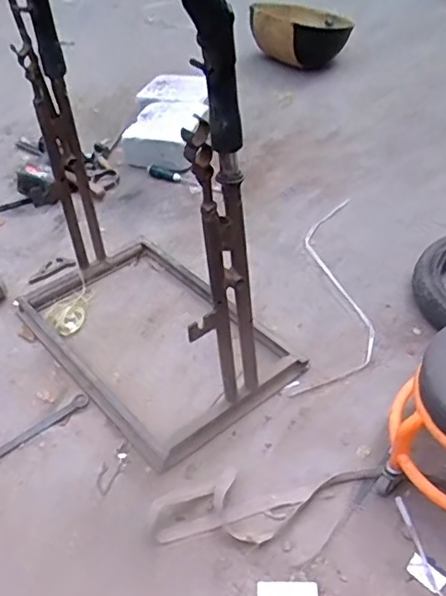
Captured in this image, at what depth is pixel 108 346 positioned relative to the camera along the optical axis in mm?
1196

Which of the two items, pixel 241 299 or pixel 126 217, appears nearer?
pixel 241 299

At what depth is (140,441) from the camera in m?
1.018

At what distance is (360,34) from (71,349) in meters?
1.844

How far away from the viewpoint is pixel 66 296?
4.234ft

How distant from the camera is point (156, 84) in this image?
174.2 cm

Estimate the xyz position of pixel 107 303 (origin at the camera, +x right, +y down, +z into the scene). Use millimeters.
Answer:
(-254, 14, 1296)

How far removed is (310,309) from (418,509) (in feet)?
1.555

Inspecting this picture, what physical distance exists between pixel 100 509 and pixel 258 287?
0.588m

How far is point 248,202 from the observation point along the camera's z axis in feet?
4.639

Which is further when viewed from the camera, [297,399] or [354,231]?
[354,231]

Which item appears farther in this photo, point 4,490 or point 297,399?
point 297,399

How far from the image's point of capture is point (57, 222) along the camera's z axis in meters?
1.477

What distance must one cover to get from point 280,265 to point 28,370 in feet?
1.917

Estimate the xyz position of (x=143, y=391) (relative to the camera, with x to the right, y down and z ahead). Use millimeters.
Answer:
(-151, 179, 1118)

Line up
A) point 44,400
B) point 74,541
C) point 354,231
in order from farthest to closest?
point 354,231
point 44,400
point 74,541

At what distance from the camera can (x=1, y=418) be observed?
1092mm

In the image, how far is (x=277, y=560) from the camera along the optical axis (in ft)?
2.880

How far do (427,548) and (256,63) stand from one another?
5.265ft

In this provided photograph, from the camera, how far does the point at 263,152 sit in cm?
168.6

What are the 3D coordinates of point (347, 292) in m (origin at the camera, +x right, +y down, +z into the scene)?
(0.272, -0.012, 1.302)

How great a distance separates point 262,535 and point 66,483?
34.4 centimetres

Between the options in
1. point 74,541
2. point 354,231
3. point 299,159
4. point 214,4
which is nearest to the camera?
point 214,4
